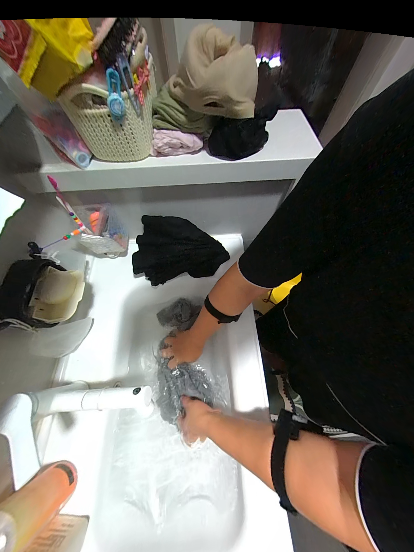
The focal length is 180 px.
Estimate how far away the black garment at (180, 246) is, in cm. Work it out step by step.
Opposite edges: (131, 257), (230, 257)
True size: about 27.5 cm
Size in pixels = 230 - 131 = 99 px
Depth = focal length * true size / size in pixels = 180 * 27.5 / 99 = 50.0 cm
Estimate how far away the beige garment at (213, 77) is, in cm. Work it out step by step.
Opposite edges: (213, 25), (213, 116)
True size: about 13.8 cm
Size in pixels = 116 - 25 = 91 px
Depth = focal length * true size / size in pixels = 180 * 13.8 / 91 = 27.3 cm
